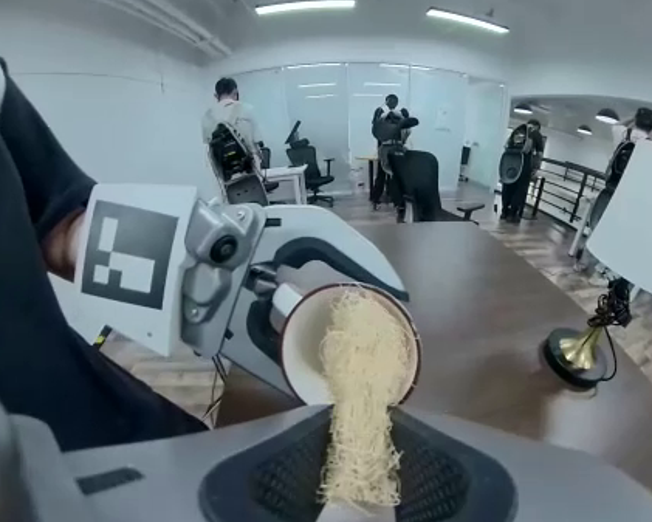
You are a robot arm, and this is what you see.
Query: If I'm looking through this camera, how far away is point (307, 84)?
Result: 3.82 m.
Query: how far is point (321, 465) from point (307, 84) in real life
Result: 4.99 m.
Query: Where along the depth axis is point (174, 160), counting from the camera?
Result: 2.89 m.
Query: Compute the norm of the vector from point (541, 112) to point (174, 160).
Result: 6.12 m.
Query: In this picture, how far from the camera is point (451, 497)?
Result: 0.05 m.
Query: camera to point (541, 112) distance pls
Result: 2.96 m.
